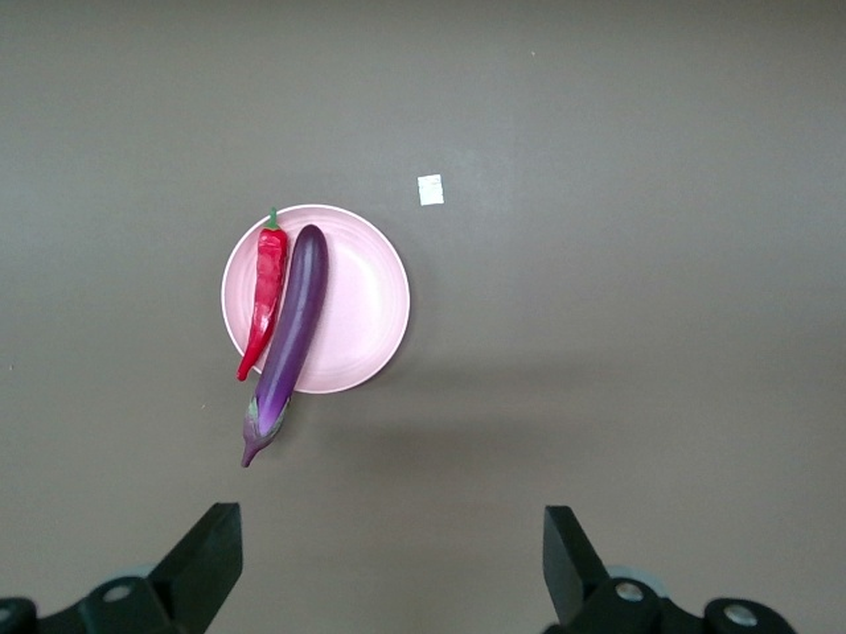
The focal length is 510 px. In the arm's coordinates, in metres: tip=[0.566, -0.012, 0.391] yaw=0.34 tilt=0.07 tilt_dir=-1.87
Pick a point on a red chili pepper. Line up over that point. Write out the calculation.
Red chili pepper: at (271, 238)
Spot straight below the gripper: (432, 328)
Offset right in the image ≈ -0.159 m
Offset up in the image ≈ 0.100 m
Image right, in the arm's axes = (cos(yaw), sin(yaw)) = (cos(0.34), sin(0.34)) = (0.943, 0.333)
Image up, in the arm's axes = (-sin(yaw), cos(yaw)) = (-0.333, 0.943)
Move = offset right × image right + offset up × image up = -0.159 × (0.943, 0.333) + 0.100 × (-0.333, 0.943) = (-0.183, 0.041) m
New position = tip + move = (0.566, -0.012) + (-0.183, 0.041) = (0.383, 0.029) m
Length of the move = √((-0.183)² + 0.041²) = 0.188 m
Lined up to begin with (within 0.02 m)? 0.188 ≥ 0.02, so no
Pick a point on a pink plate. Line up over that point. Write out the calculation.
Pink plate: at (362, 324)
Spot straight below the gripper: (432, 328)
Offset right in the image ≈ -0.075 m
Offset up in the image ≈ 0.006 m
Image right, in the arm's axes = (cos(yaw), sin(yaw)) = (cos(0.34), sin(0.34)) = (0.943, 0.333)
Image up, in the arm's axes = (-sin(yaw), cos(yaw)) = (-0.333, 0.943)
Move = offset right × image right + offset up × image up = -0.075 × (0.943, 0.333) + 0.006 × (-0.333, 0.943) = (-0.073, -0.019) m
New position = tip + move = (0.566, -0.012) + (-0.073, -0.019) = (0.493, -0.031) m
Length of the move = √((-0.073)² + (-0.019)²) = 0.075 m
Lined up to begin with (within 0.02 m)? 0.075 ≥ 0.02, so no
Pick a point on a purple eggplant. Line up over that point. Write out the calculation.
Purple eggplant: at (309, 258)
Spot straight below the gripper: (432, 328)
Offset right in the image ≈ -0.117 m
Offset up in the image ≈ 0.080 m
Image right, in the arm's axes = (cos(yaw), sin(yaw)) = (cos(0.34), sin(0.34)) = (0.943, 0.333)
Image up, in the arm's axes = (-sin(yaw), cos(yaw)) = (-0.333, 0.943)
Move = offset right × image right + offset up × image up = -0.117 × (0.943, 0.333) + 0.080 × (-0.333, 0.943) = (-0.137, 0.036) m
New position = tip + move = (0.566, -0.012) + (-0.137, 0.036) = (0.429, 0.024) m
Length of the move = √((-0.137)² + 0.036²) = 0.142 m
Lined up to begin with (within 0.02 m)? 0.142 ≥ 0.02, so no
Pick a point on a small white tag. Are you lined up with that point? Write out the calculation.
Small white tag: at (430, 185)
Spot straight below the gripper: (432, 328)
Offset right in the image ≈ 0.000 m
Offset up in the image ≈ 0.152 m
Image right, in the arm's axes = (cos(yaw), sin(yaw)) = (cos(0.34), sin(0.34)) = (0.943, 0.333)
Image up, in the arm's axes = (-sin(yaw), cos(yaw)) = (-0.333, 0.943)
Move = offset right × image right + offset up × image up = 0.000 × (0.943, 0.333) + 0.152 × (-0.333, 0.943) = (-0.051, 0.143) m
New position = tip + move = (0.566, -0.012) + (-0.051, 0.143) = (0.515, 0.131) m
Length of the move = √((-0.051)² + 0.143²) = 0.152 m
Lined up (within 0.02 m)? 0.152 ≥ 0.02, so no
